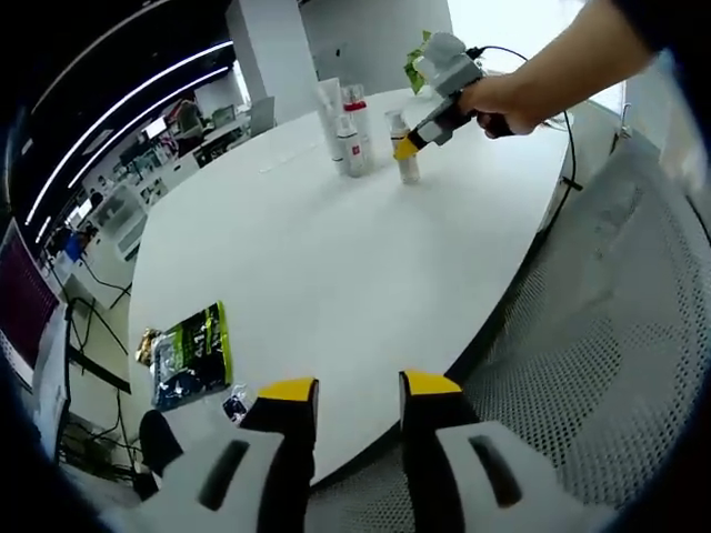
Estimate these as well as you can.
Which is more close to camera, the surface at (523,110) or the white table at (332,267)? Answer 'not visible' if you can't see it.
The surface at (523,110), it seems.
